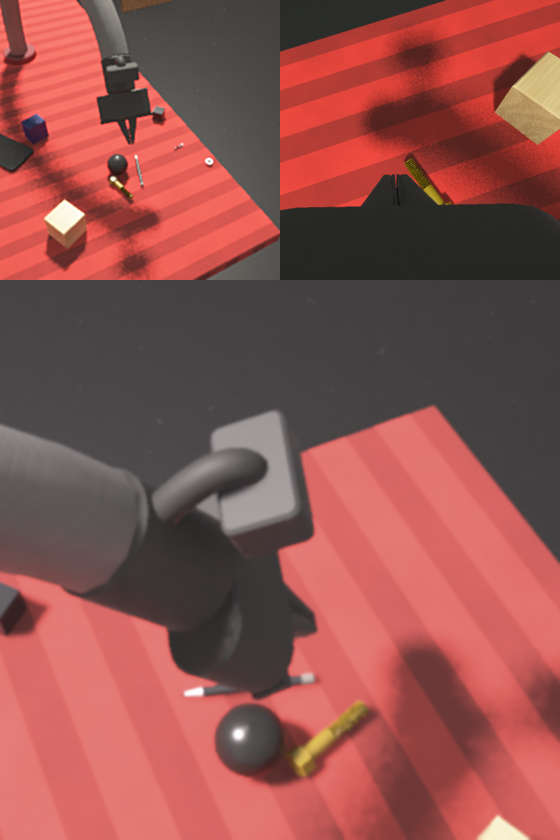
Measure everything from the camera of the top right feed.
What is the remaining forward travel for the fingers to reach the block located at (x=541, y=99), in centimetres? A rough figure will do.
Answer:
9 cm
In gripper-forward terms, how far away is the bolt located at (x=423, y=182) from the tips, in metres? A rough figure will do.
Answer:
0.09 m
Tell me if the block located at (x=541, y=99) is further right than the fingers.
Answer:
yes
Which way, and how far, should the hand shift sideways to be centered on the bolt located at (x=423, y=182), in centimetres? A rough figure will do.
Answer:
3 cm right
